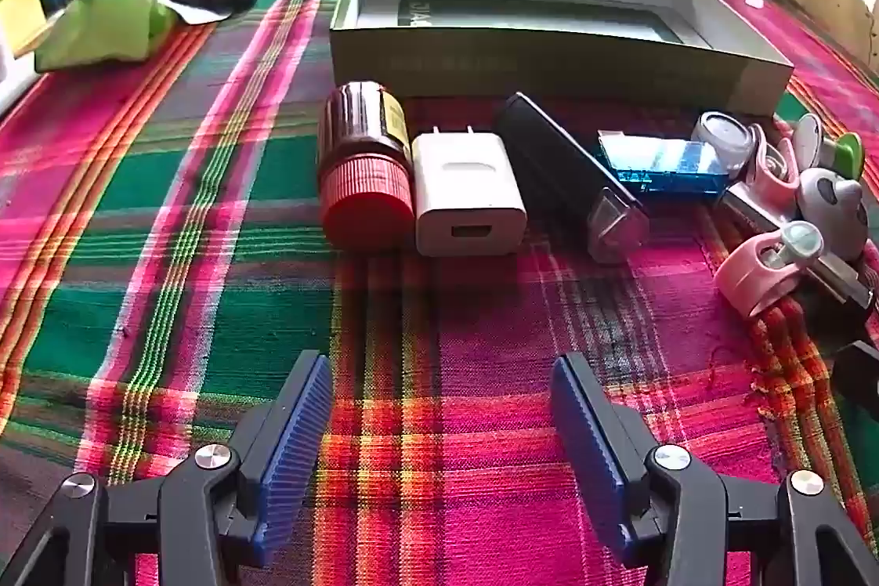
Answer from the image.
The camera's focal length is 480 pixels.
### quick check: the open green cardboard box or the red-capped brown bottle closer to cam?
the red-capped brown bottle

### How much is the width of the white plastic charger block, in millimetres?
31 millimeters

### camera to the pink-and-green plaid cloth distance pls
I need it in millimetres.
163 millimeters

